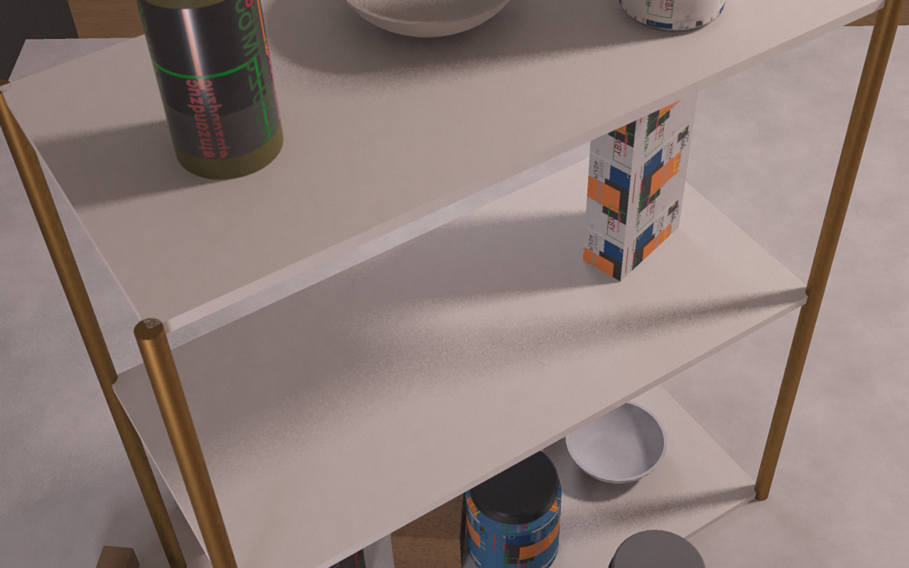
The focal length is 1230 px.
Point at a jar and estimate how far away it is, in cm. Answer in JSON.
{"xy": [515, 516], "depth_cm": 105.4}
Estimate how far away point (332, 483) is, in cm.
87.8
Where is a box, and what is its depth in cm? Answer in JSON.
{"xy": [637, 187], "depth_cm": 93.9}
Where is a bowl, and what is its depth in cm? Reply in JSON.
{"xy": [619, 444], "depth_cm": 123.1}
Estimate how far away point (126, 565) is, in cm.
113.4
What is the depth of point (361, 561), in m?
1.09
